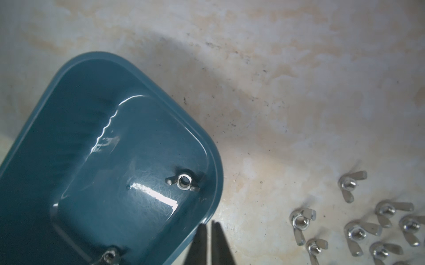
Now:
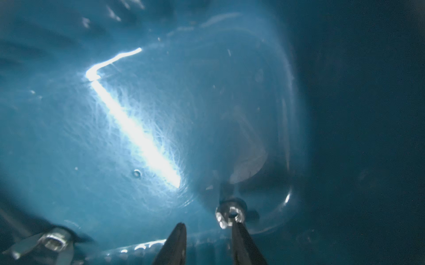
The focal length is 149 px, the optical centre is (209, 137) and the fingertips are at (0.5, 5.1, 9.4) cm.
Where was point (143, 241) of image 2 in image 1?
[153, 233]
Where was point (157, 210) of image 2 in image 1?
[148, 204]
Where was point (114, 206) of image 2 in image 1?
[128, 215]
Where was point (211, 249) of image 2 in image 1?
[186, 209]
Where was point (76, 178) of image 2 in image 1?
[106, 207]
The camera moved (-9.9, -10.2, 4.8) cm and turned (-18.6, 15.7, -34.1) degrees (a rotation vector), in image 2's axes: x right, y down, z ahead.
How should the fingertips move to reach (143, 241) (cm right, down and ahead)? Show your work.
In image 1: (153, 233)
Lens distortion: small
With the camera's turn undone = (153, 233) rotated by (18.6, -15.7, 34.1) degrees = (75, 127)
Shift in y = 127 - 241 = -114 px
Pixels from centre = 127 - 137 = -10 px
Depth = (focal length × move down - pixels from centre × move ahead) / shift = (149 × (-10.2) - (-10) × 4.8) / (-114) = (-1519.8 - (-48)) / (-114) = -1471.8 / (-114) = 12.9 cm
Right of the camera ≈ -5.7 cm
Down from the camera ≈ 8.4 cm
From the fingertips = (right, down, depth) - fingertips = (-5.7, 8.4, 12.9) - (0.5, 5.1, 9.4) = (-6.2, 3.3, 3.5) cm
Between the fingers? no
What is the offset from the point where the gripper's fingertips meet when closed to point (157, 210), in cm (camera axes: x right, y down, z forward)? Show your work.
In image 1: (148, 204)
Lens distortion: small
With the camera's turn undone = (148, 204) rotated by (18.6, -15.7, 34.1) degrees = (81, 98)
Shift in y = 98 - 210 = -112 px
Pixels from centre = 98 - 137 = -39 px
Depth = (focal length × move down - pixels from centre × move ahead) / shift = (149 × (-10.2) - (-39) × 4.8) / (-112) = (-1519.8 - (-187.2)) / (-112) = -1332.6 / (-112) = 11.9 cm
Right of the camera ≈ -4.2 cm
Down from the camera ≈ 5.4 cm
From the fingertips = (right, down, depth) - fingertips = (-4.2, 5.4, 11.9) - (0.5, 5.1, 9.4) = (-4.7, 0.3, 2.5) cm
Between the fingers? no
